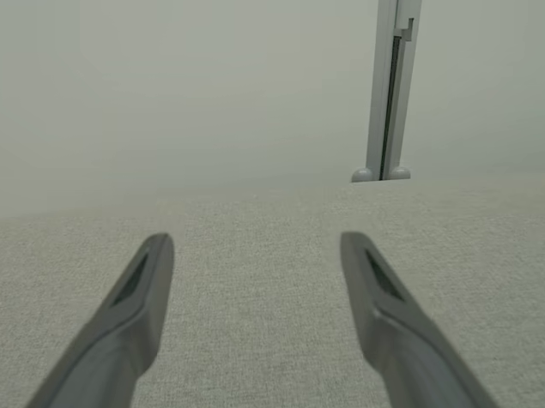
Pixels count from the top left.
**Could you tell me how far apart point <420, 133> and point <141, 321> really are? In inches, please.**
31.5 in

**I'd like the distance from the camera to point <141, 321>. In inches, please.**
3.1 in

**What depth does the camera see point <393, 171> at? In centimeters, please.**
83.8 cm

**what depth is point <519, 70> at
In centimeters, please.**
75.1 cm

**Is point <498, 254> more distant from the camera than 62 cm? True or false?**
False

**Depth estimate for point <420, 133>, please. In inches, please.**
31.5 in

